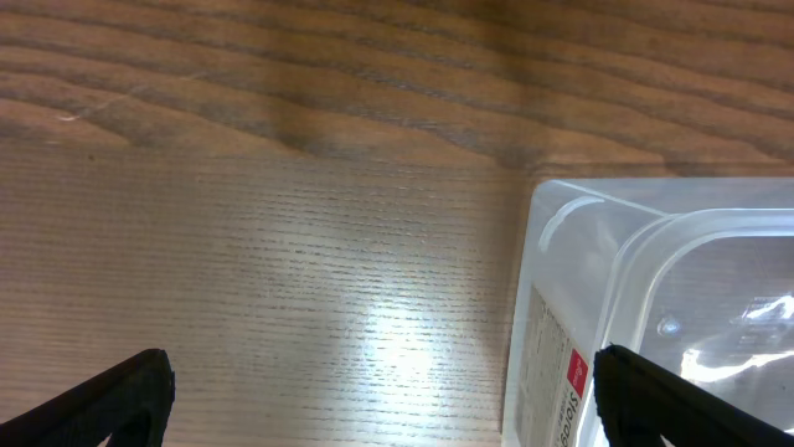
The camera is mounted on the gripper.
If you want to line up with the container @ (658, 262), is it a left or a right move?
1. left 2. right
2.
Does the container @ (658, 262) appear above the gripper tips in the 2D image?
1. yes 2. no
1.
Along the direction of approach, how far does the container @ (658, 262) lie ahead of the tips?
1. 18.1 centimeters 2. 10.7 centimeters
2.
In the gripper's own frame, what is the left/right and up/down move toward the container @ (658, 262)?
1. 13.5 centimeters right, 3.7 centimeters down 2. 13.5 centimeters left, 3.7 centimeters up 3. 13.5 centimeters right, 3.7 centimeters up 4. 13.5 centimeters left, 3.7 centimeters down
1.
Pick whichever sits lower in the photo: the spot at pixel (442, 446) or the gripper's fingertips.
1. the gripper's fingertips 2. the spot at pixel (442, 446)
2.
